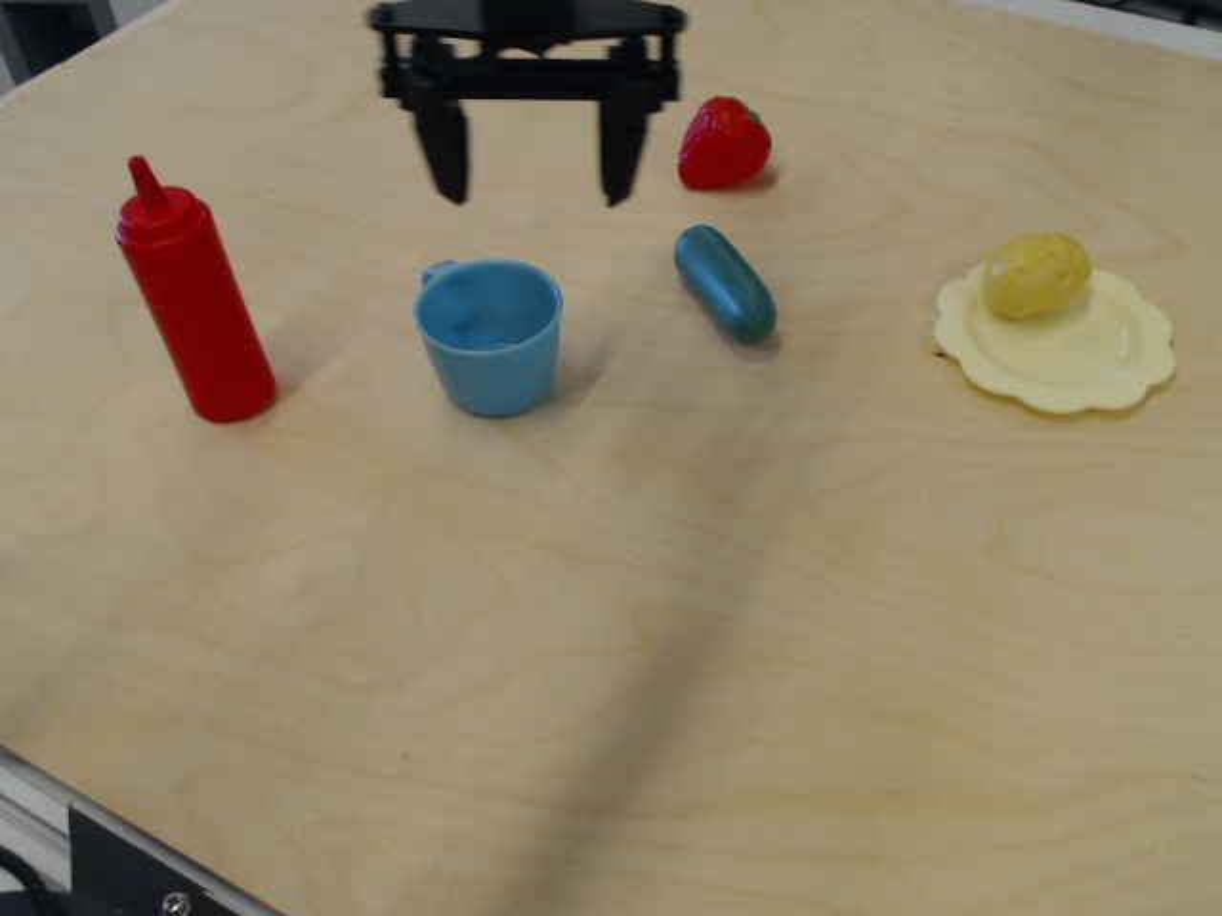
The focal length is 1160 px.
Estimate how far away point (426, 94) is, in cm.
38.1
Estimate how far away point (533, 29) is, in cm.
36.7
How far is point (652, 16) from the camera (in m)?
0.38
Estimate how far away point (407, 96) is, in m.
0.39
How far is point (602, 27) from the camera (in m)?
0.37
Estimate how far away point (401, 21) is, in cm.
37.3
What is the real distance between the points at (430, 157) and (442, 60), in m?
0.03
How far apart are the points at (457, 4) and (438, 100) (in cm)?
3.1
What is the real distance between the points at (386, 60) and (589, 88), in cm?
6.8
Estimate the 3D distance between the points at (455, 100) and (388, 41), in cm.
2.8
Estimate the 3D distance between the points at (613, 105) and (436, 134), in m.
0.06
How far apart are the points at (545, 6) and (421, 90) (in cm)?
5.0
